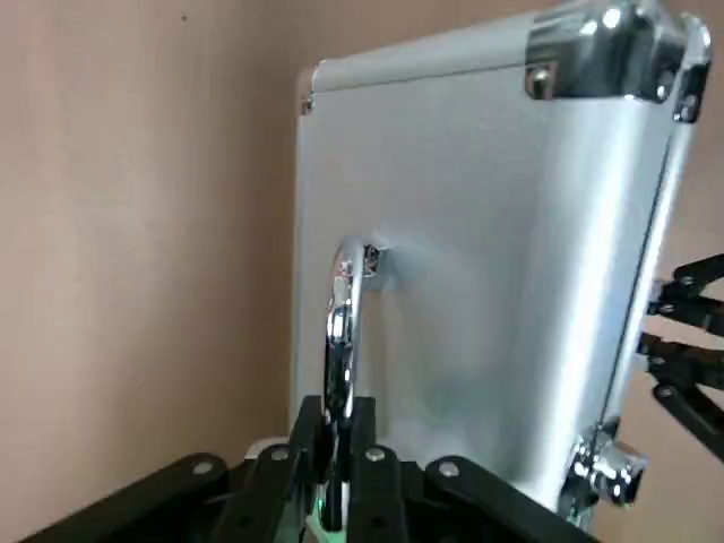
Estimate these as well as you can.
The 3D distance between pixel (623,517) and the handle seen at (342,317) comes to 20 inches.
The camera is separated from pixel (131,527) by 3 inches.
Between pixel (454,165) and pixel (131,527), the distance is 5 inches.
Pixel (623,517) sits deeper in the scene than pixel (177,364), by 3 inches.
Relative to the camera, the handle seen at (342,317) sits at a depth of 5 inches.
